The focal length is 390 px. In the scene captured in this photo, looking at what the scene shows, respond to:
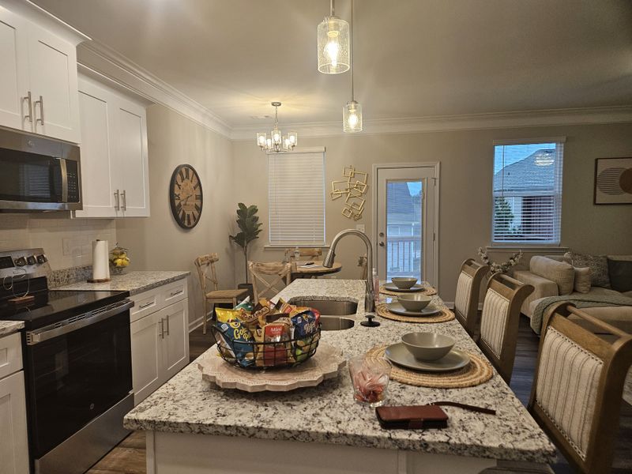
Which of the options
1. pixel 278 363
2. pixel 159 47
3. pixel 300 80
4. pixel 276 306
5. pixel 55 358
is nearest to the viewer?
pixel 278 363

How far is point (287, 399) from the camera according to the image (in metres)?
0.98

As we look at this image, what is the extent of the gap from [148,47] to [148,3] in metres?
0.70

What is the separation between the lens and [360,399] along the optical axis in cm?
96

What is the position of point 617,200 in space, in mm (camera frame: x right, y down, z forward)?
(3916, -477, 5062)

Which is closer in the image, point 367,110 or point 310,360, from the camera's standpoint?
point 310,360

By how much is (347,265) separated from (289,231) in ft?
3.31

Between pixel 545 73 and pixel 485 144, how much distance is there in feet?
5.35

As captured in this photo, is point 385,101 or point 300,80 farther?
point 385,101

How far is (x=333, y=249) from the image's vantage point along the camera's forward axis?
1.64m

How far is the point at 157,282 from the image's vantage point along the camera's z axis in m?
2.80

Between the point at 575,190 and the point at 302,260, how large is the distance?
3.74 metres

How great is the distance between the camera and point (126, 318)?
2.41 meters

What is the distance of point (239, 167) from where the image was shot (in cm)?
595

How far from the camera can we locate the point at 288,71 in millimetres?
3598

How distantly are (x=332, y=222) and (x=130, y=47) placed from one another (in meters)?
3.44

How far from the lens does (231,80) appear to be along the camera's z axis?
12.6 ft

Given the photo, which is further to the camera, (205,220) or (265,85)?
(205,220)

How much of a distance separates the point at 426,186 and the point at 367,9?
10.8 ft

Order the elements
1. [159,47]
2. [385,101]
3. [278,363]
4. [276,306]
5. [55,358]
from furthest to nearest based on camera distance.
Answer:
1. [385,101]
2. [159,47]
3. [55,358]
4. [276,306]
5. [278,363]

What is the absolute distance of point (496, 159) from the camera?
209 inches

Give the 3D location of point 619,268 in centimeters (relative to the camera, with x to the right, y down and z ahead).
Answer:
(364, 37, 466)

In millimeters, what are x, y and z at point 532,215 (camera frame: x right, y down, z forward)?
(2931, -295, 5285)
